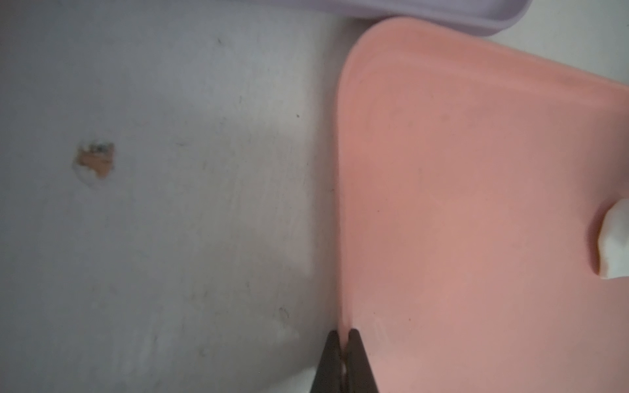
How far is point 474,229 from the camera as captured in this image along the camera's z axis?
0.12m

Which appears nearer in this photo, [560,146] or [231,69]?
[231,69]

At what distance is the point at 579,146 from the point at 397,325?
0.17 metres

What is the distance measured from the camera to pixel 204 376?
8.5cm

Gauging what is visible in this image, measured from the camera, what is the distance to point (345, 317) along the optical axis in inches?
3.84

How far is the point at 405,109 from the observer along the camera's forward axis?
10.5 centimetres

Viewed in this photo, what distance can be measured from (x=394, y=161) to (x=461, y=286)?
0.07 m

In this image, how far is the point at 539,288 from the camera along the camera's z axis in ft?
0.45

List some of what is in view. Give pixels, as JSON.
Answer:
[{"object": "dough", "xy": [614, 245]}]

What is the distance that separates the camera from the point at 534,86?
0.13 metres

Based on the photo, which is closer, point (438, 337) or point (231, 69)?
point (231, 69)

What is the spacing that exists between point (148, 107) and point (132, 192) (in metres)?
0.03

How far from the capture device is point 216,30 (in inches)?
3.13

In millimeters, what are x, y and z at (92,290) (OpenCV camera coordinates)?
(-75, 27, 71)

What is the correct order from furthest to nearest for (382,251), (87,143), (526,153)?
(526,153)
(382,251)
(87,143)

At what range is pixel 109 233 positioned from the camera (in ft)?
0.24

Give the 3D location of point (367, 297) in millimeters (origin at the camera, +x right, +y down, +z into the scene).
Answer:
(21, 43, 104)

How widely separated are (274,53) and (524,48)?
153mm
